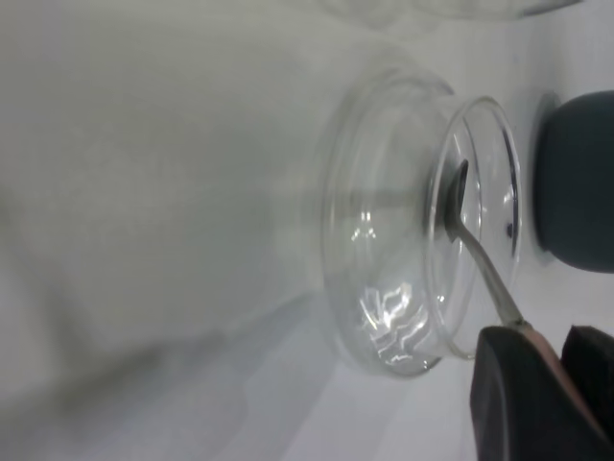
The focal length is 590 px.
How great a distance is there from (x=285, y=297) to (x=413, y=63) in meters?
0.091

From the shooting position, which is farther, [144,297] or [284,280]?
[284,280]

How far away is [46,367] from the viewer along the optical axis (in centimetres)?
9.3

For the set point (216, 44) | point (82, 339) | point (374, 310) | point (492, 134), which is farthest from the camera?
point (492, 134)

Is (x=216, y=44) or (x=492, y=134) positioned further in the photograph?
(x=492, y=134)

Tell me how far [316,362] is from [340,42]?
83 millimetres

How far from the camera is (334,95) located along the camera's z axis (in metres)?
0.152

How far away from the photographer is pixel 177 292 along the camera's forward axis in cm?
11.3

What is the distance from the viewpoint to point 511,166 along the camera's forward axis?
27.2cm

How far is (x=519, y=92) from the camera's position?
0.274 metres

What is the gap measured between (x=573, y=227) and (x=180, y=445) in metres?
0.234

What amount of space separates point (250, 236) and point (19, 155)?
5.2 cm

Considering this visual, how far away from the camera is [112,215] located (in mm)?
101

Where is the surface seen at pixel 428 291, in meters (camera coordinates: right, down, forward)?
(0.040, 0.019, 0.203)

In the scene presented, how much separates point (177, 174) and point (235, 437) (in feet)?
0.194

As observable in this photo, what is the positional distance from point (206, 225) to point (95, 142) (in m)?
0.029

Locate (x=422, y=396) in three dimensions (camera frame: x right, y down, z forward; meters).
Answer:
(0.038, 0.056, 0.207)

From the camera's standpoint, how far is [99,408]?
10.1 centimetres

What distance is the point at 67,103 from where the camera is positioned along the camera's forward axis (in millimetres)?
93

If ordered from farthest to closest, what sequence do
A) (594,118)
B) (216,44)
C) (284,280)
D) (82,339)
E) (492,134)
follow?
(594,118), (492,134), (284,280), (216,44), (82,339)

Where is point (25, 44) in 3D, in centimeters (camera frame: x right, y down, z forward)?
(-4.2, -2.8, 8.7)

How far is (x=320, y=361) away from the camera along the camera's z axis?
154mm

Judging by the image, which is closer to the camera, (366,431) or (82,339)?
(82,339)
